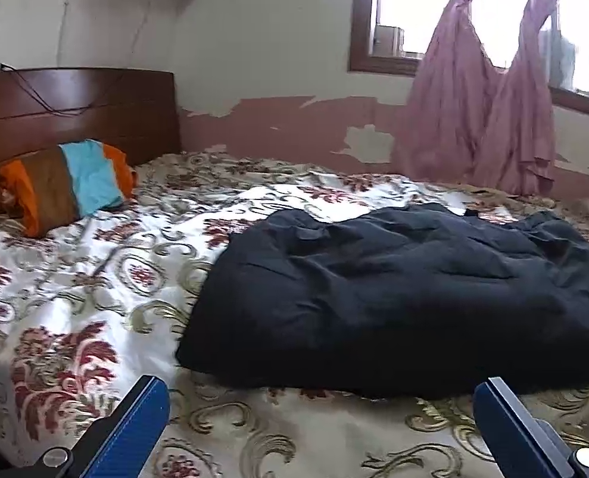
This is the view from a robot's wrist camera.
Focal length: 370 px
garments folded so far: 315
(1) How far is the point at (449, 55) from where the picture was taken?
Solution: 125.9 centimetres
(2) Measure the straight-line distance from the point at (314, 268) to the large black padded garment at (416, 302).
Solution: 12.0 centimetres
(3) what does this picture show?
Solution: a big dark padded item is lying on a bed with a floral cover, with a window and a painted wall behind it.
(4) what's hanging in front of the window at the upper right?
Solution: pink curtains
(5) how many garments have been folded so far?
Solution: 315 garments have been folded so far.
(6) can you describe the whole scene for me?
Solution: it's a bedroom with a bed covered in a shiny cream spread with red flowers and scrolls, and a puffy black item is spread out on it. at the left there's a dark wooden headboard with an orange, brown and light blue item near it. the wall behind is pale on top with an uneven pinkish patch below, and pink curtains hang at the window.
(7) For this image, determine the depth of the floral satin bedspread at (329, 468).
Solution: 24.9 centimetres
(8) Give me the range from the camera to the large black padded garment at (416, 302).
Solution: 32.6 centimetres
